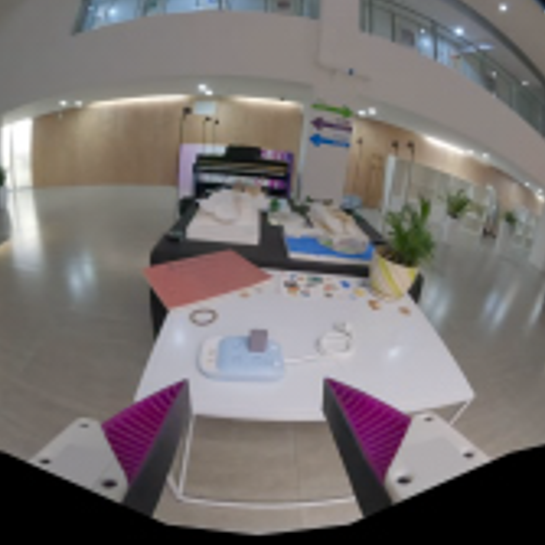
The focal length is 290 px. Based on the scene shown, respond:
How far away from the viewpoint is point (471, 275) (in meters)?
3.526

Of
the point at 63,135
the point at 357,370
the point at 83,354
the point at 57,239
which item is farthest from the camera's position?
the point at 63,135

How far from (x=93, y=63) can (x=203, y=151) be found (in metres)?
2.897

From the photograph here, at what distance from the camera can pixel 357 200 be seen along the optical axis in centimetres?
559.2

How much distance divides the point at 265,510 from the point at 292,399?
793mm

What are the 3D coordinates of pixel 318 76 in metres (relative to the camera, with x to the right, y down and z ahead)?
(0.650, -2.633, 3.140)

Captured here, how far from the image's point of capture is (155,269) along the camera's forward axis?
932mm

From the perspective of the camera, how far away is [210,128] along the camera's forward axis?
518.0cm

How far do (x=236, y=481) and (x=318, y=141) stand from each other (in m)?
3.846

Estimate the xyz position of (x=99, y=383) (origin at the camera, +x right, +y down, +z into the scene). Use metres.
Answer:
(-0.968, 0.627, 1.302)

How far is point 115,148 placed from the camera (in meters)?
5.153

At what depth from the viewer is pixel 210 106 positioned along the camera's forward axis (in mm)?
4968

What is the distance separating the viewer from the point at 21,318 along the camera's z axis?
1569 mm

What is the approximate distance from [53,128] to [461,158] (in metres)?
10.055

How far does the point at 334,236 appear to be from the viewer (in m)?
1.283

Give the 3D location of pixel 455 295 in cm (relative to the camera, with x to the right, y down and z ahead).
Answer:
(216.8, 25.9, 286.2)

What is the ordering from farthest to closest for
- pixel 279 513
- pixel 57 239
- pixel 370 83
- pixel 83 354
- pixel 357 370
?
pixel 370 83 > pixel 57 239 > pixel 83 354 > pixel 279 513 > pixel 357 370

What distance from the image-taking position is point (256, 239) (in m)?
1.337

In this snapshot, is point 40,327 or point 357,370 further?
point 40,327

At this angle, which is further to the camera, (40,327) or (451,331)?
(451,331)

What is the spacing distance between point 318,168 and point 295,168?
4.958 ft

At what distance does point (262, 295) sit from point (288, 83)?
366.1 cm

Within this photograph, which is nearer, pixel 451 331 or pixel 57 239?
pixel 451 331
